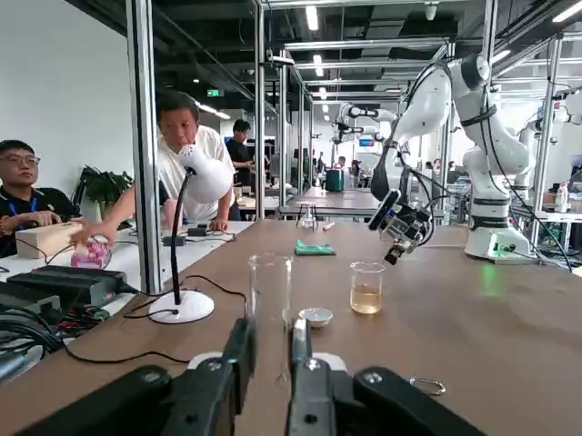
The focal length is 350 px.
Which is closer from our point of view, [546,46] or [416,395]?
[416,395]

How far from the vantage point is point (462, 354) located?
1.968ft

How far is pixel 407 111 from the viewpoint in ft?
2.91

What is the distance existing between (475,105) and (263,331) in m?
1.20

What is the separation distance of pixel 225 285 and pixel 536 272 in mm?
927

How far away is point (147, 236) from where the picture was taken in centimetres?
83.7

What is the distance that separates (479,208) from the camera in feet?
4.01

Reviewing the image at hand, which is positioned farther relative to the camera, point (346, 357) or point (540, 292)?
point (540, 292)

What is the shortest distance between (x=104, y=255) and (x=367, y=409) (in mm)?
1242

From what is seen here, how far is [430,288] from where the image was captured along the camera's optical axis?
926mm

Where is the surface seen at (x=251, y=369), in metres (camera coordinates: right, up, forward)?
(-0.016, -0.056, 0.135)

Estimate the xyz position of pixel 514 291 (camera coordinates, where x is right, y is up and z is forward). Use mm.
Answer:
(573, -176, 905)

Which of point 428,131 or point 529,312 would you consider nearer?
point 529,312

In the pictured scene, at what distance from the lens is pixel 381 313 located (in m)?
0.77

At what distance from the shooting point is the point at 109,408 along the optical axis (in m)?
0.09

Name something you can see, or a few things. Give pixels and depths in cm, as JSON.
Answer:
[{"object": "test tube", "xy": [270, 310], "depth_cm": 13.6}]

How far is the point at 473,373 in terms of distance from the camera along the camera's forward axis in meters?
0.55

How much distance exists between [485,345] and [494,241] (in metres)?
0.67
